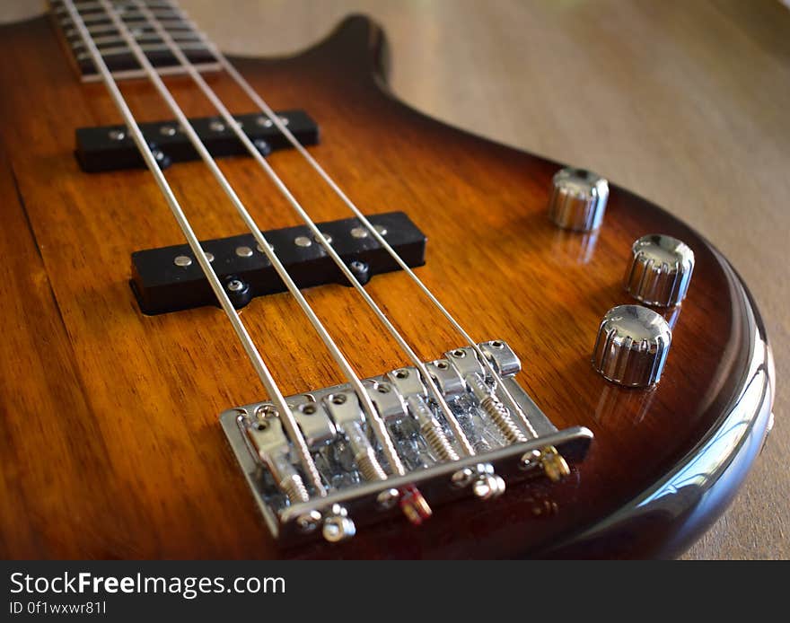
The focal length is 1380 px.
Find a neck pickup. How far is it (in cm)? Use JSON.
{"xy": [179, 144], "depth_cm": 50.3}
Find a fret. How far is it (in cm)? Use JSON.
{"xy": [138, 38], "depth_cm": 59.8}
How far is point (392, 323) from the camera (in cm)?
41.5
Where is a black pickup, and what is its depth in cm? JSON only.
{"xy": [257, 271], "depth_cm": 42.2}
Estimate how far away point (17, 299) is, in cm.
41.4
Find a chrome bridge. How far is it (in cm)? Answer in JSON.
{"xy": [411, 437], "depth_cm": 36.5}
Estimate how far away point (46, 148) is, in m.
0.505
